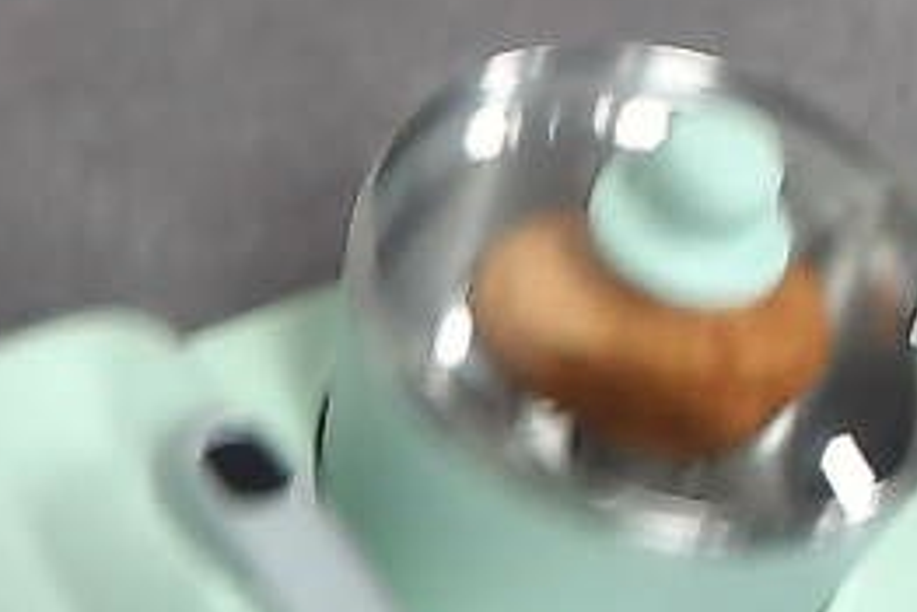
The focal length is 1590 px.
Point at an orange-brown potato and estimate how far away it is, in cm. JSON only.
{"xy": [642, 333], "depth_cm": 39.2}
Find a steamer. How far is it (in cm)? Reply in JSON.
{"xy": [554, 557], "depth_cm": 36.0}
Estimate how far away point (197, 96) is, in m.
0.61
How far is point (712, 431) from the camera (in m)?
0.41
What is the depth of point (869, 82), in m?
0.69
